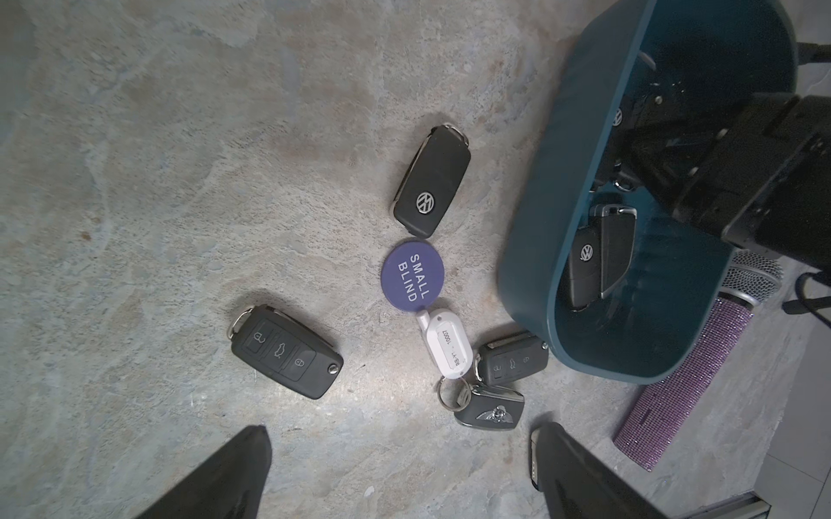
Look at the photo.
Scanning the image column by column from right to left, which do you reach first, the winged-badge key at pixel [493, 408] or the three-button key at pixel [285, 354]?
the winged-badge key

If you convert top-origin pixel y to y-up coordinates using y' = height - y, which has the smaller y', the VW key at pixel [434, 180] or the three-button key at pixel [285, 354]?
the three-button key

Looking from the camera, should the label 'the white tag at pixel [447, 346] is on the right of the three-button key at pixel [285, 354]' be rejected?
no

Which of the VW key at pixel [434, 180] or the three-button key at pixel [285, 354] sits with a smaller gap to the image's upper border?
the VW key

